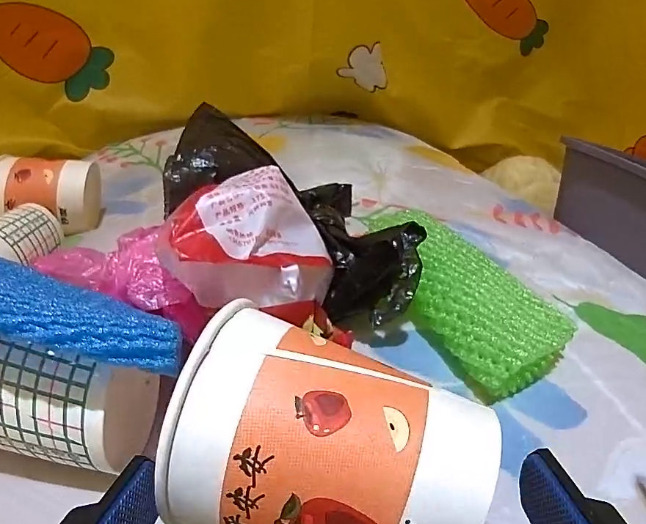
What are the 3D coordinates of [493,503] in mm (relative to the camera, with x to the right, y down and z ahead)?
(62, 85, 135)

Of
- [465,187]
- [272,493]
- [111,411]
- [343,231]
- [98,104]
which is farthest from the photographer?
[98,104]

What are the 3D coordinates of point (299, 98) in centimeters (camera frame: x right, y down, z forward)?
(-2.6, -18.1, 47.0)

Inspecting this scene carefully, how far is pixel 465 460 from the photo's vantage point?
3.87 inches

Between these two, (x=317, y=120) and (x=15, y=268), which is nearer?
(x=15, y=268)

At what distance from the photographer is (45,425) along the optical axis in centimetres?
11.3

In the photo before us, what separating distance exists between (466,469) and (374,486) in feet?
0.079

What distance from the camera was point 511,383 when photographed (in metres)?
0.177

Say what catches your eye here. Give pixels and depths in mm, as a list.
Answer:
- orange apple-print paper cup (324, 448): 95 mm
- flowered table cover (603, 426): 165 mm
- grid-print cup (16, 398): 112 mm

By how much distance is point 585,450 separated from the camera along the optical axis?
154 mm

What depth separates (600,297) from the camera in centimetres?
25.4

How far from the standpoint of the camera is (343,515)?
0.092 meters

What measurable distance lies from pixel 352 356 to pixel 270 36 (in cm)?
39.0

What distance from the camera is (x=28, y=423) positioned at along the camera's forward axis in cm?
11.3

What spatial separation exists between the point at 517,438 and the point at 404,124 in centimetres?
44.0

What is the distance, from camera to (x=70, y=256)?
0.621 ft

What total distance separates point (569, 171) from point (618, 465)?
269mm

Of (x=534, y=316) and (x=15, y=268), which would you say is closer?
(x=15, y=268)
